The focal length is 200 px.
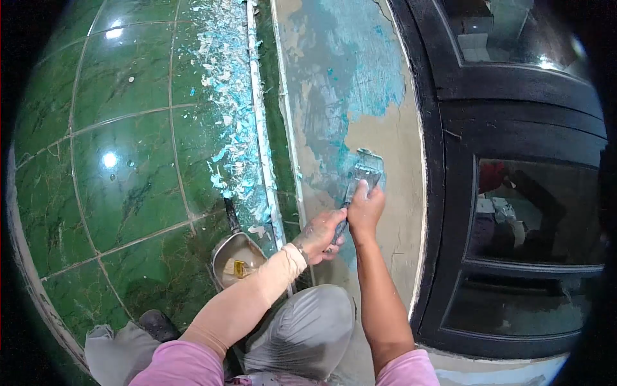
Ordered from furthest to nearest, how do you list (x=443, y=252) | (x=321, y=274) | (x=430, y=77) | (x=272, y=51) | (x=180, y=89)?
(x=321, y=274) > (x=272, y=51) > (x=180, y=89) > (x=443, y=252) > (x=430, y=77)

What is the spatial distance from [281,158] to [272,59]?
329mm

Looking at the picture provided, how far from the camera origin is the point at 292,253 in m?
0.315

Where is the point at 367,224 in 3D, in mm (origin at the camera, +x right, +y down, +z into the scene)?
(107, 54, 355)

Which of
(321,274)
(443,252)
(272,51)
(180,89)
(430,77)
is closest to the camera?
(430,77)

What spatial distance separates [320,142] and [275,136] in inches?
7.40

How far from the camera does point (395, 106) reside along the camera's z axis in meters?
0.332

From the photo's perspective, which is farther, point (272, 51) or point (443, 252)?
point (272, 51)

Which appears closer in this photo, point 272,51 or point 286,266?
point 286,266

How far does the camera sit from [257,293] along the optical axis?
278mm

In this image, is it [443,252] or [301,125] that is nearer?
[443,252]

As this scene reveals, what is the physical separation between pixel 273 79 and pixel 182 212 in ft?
1.550

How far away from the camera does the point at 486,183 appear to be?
1.911m

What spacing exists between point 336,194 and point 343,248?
0.159 metres

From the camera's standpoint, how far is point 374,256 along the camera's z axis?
34.0 cm

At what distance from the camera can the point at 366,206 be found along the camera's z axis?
35.5 centimetres

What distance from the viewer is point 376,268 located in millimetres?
332

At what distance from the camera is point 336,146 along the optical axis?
0.459 m

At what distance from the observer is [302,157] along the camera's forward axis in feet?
1.808

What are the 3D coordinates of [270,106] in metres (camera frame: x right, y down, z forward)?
(-0.125, -0.283, 0.583)

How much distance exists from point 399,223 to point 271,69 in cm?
57.4

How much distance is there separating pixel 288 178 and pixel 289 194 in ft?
0.170

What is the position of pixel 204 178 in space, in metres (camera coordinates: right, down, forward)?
(-0.286, -0.047, 0.485)
